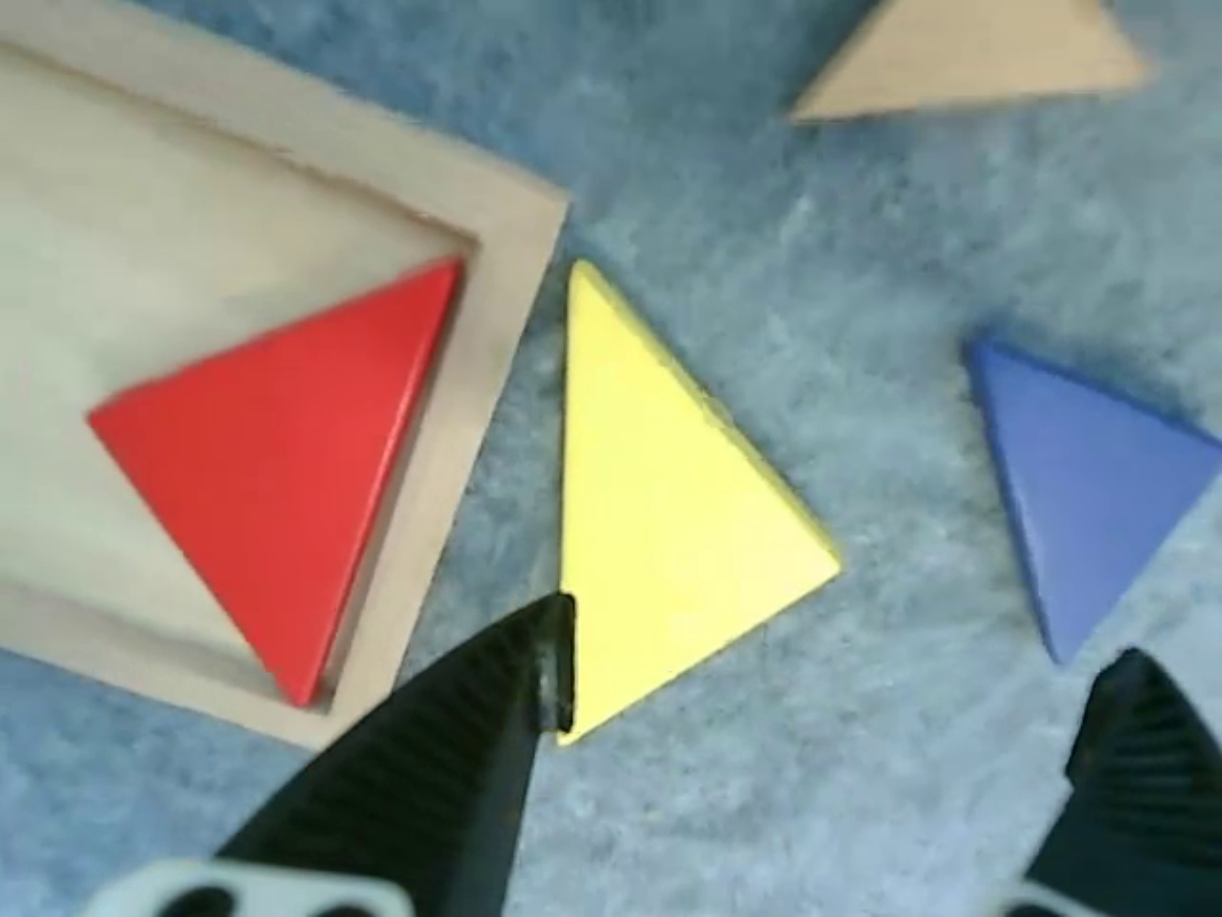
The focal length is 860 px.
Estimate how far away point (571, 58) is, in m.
0.12
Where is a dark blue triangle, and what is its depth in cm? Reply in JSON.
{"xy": [1089, 480], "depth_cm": 14.1}
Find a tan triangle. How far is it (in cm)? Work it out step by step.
Pixel: (965, 48)
Opposite edges: (829, 62), (1129, 36)
Size in pixels = √((1129 - 829)² + (62 - 36)²) = 301 px
Real size ≈ 3.9 cm
Depth = focal length × real size / size in pixels = 860 × 3.9 / 301 = 11.1 cm
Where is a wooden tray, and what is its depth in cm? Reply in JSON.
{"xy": [485, 362], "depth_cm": 13.8}
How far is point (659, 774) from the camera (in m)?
0.19
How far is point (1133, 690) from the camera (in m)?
0.10
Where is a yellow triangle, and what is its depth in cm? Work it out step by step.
Pixel: (659, 507)
Opposite edges: (562, 503), (800, 503)
Size in pixels = 800 - 562 = 238 px
Real size ≈ 4.1 cm
Depth = focal length × real size / size in pixels = 860 × 4.1 / 238 = 14.8 cm
